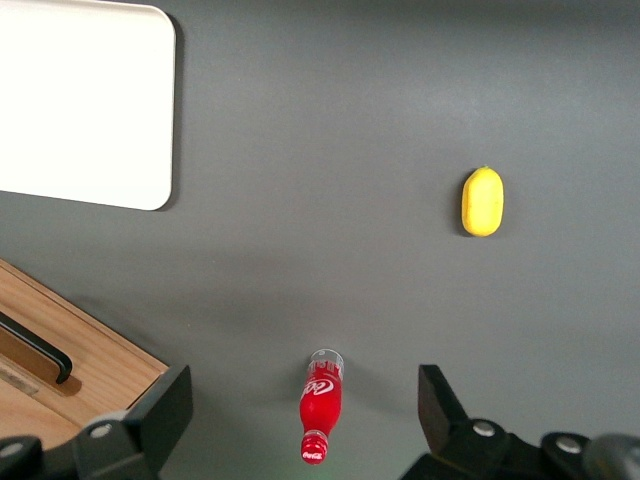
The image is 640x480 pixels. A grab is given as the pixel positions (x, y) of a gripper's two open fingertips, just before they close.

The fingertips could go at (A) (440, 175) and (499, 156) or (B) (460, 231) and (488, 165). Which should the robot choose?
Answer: B

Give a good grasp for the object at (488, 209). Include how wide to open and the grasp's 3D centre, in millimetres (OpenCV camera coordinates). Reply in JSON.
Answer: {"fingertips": [[453, 201], [504, 201]], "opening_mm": 65, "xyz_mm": [197, -50, 493]}

